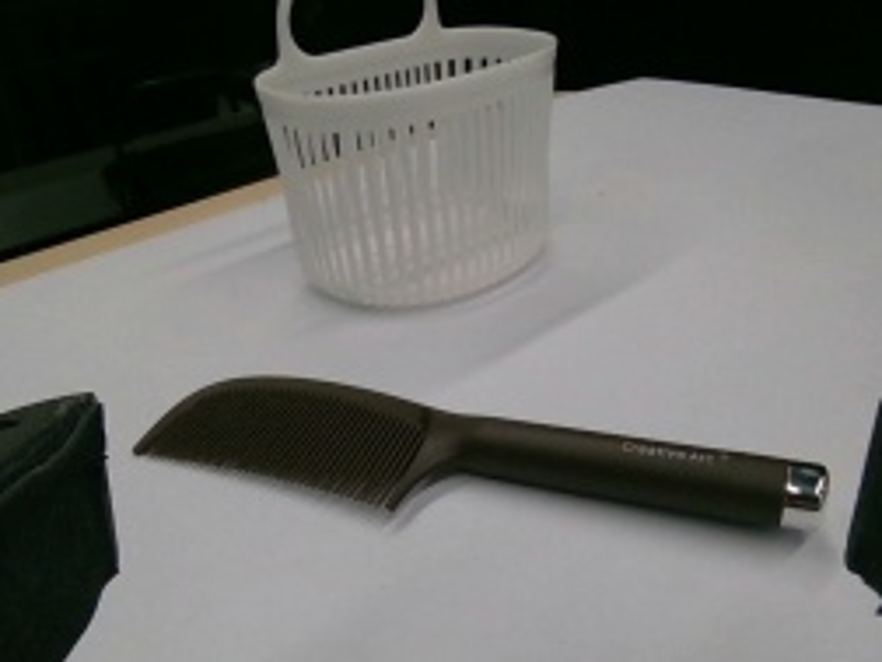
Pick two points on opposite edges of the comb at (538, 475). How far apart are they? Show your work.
Real span ≈ 20.5 cm
Opposite edges: (165, 413), (783, 517)
Span in pixels = √((783 - 165)² + (517 - 413)²) = 627 px
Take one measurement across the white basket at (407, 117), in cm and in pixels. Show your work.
Real span ≈ 11.7 cm
Opposite edges: (274, 154), (544, 154)
Span in pixels = 544 - 274 = 270 px
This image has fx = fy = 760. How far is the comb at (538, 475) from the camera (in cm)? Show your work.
Depth = focal length · real span / span in pixels = 760 · 20.5 / 627 = 24.8 cm
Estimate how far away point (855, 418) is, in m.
0.253
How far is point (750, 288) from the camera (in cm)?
33.7
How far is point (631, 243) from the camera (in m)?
0.387
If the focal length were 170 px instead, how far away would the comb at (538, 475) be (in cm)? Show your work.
Depth = focal length · real span / span in pixels = 170 · 20.5 / 627 = 5.6 cm
